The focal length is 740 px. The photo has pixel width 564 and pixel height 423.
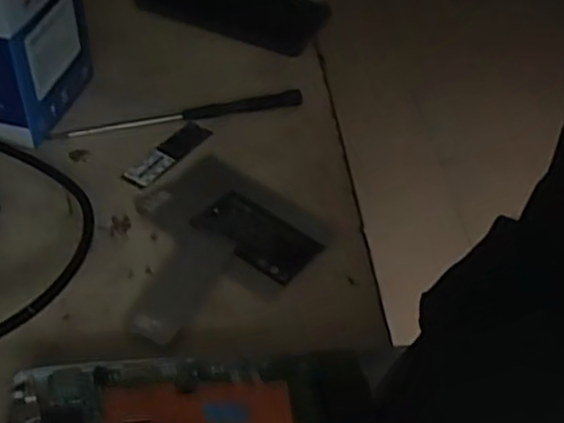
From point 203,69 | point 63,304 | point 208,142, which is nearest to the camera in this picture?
point 63,304

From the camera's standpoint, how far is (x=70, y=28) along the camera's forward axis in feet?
1.603

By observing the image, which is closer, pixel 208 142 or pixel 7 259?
pixel 7 259

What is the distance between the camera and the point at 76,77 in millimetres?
511

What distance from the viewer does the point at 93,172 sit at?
18.91 inches

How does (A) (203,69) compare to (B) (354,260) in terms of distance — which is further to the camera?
(A) (203,69)

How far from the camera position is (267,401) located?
356 mm

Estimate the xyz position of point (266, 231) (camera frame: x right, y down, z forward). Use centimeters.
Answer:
(-1.0, 1.3, 46.2)

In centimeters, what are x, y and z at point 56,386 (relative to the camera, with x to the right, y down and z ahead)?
(-11.0, 8.6, 35.7)

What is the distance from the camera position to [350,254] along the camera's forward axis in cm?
46.2

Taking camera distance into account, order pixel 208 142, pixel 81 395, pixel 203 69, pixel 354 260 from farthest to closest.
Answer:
pixel 203 69 → pixel 208 142 → pixel 354 260 → pixel 81 395

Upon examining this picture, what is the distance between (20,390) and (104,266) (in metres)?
0.096

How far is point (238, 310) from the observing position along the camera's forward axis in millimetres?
423

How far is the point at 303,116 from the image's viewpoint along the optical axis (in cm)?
55.2

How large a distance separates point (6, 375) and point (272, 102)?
0.279 metres

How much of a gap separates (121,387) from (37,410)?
0.134ft

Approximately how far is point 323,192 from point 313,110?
79mm

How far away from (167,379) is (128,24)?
33.3 centimetres

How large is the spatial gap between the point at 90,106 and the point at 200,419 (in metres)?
0.263

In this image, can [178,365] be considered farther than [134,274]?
No

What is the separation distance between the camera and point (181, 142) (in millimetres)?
515

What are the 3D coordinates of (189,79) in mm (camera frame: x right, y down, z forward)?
(-72, -102, 576)

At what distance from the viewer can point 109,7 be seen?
56.4cm
